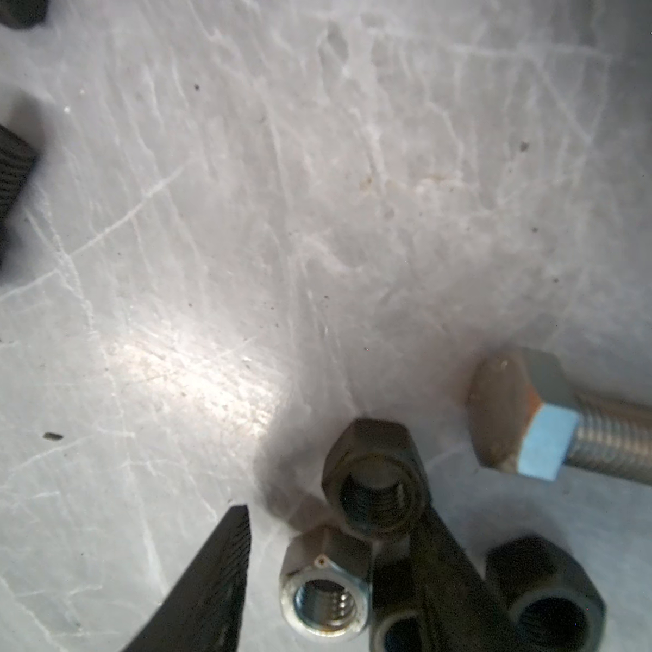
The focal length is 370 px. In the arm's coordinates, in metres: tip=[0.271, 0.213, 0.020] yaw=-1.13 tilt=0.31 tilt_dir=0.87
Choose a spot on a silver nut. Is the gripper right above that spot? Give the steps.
Silver nut: pixel (327, 562)
Spot straight below the gripper: (329, 501)
Offset right in the image ~ 0.000 m
Offset up in the image ~ -0.009 m
Image right, in the arm's axes = (cos(yaw), sin(yaw)) = (cos(-1.13), sin(-1.13)) = (0.427, -0.904)
Image up, in the arm's axes = (-sin(yaw), cos(yaw)) = (0.904, 0.427)
Move = offset right * image right + offset up * image up = 0.000 * (0.427, -0.904) + (-0.009) * (0.904, 0.427) = (-0.008, -0.004) m
Goal = tip + move = (0.271, 0.213) + (-0.008, -0.004) = (0.263, 0.209) m
Distance to move = sqrt((-0.008)**2 + (-0.004)**2) = 0.009 m
Lined up (within 0.02 m)? 0.009 < 0.02, so yes
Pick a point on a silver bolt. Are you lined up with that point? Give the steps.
Silver bolt: pixel (541, 424)
Spot straight below the gripper: (329, 501)
Offset right in the image ~ 0.043 m
Offset up in the image ~ 0.036 m
Image right, in the arm's axes = (cos(yaw), sin(yaw)) = (cos(-1.13), sin(-1.13)) = (0.427, -0.904)
Image up, in the arm's axes = (-sin(yaw), cos(yaw)) = (0.904, 0.427)
Move = offset right * image right + offset up * image up = 0.043 * (0.427, -0.904) + 0.036 * (0.904, 0.427) = (0.051, -0.024) m
Goal = tip + move = (0.271, 0.213) + (0.051, -0.024) = (0.322, 0.189) m
Distance to move = sqrt(0.051**2 + (-0.024)**2) = 0.056 m
Lined up (within 0.02 m)? 0.056 >= 0.02, so no
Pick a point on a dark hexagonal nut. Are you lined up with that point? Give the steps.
Dark hexagonal nut: pixel (375, 478)
Spot straight below the gripper: (329, 501)
Offset right in the image ~ 0.013 m
Offset up in the image ~ 0.011 m
Image right, in the arm's axes = (cos(yaw), sin(yaw)) = (cos(-1.13), sin(-1.13)) = (0.427, -0.904)
Image up, in the arm's axes = (-sin(yaw), cos(yaw)) = (0.904, 0.427)
Move = offset right * image right + offset up * image up = 0.013 * (0.427, -0.904) + 0.011 * (0.904, 0.427) = (0.015, -0.007) m
Goal = tip + move = (0.271, 0.213) + (0.015, -0.007) = (0.286, 0.206) m
Distance to move = sqrt(0.015**2 + (-0.007)**2) = 0.017 m
Lined up (within 0.02 m)? 0.017 < 0.02, so yes
